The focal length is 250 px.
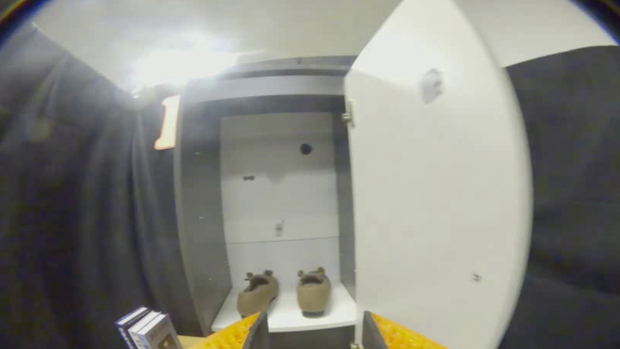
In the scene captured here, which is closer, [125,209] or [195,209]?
[195,209]

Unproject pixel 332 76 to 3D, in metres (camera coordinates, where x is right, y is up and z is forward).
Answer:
(0.043, 0.230, 0.473)

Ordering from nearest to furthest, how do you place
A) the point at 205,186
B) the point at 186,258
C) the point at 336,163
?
the point at 186,258, the point at 205,186, the point at 336,163

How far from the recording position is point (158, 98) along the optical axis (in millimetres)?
1049

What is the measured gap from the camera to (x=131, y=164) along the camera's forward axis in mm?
970

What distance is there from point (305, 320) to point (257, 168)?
50.6 centimetres

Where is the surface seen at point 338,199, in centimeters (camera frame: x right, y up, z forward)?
(8.5, -8.6, 74.9)

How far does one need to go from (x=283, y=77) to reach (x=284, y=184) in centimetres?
39.0

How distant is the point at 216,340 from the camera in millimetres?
90

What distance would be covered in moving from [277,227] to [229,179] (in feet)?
0.72

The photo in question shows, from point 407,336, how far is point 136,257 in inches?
45.92

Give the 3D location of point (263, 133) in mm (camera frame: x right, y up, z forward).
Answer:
(-145, 152, 771)

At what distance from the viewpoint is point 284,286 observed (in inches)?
26.03

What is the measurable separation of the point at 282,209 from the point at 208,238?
25.7 cm

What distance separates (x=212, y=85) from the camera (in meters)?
0.44

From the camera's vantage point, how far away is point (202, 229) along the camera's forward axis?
0.53m

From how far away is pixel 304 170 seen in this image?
2.515ft

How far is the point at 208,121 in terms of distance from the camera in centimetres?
62.1

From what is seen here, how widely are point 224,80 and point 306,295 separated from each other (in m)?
0.55

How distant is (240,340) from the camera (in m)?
0.09

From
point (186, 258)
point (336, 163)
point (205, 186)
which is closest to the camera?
point (186, 258)

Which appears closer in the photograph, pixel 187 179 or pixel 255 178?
pixel 187 179
